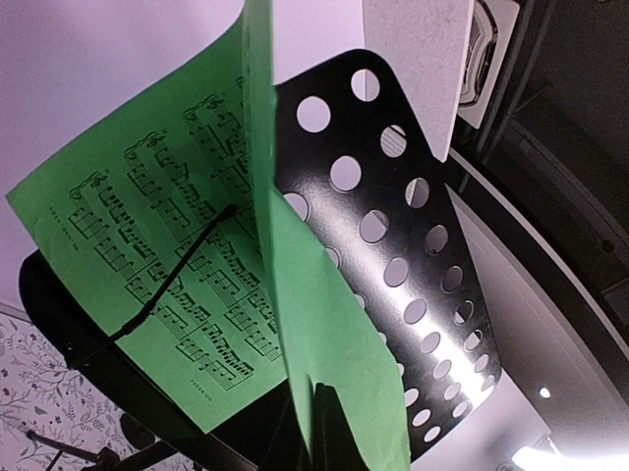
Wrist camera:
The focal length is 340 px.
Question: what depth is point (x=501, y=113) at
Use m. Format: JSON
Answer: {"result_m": 1.886}

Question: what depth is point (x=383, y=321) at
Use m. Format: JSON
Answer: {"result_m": 0.247}

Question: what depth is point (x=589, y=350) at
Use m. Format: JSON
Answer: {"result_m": 1.873}

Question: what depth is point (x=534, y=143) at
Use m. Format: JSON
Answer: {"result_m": 1.908}

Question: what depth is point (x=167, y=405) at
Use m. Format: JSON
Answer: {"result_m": 0.194}

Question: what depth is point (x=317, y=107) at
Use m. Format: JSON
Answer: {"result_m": 0.194}

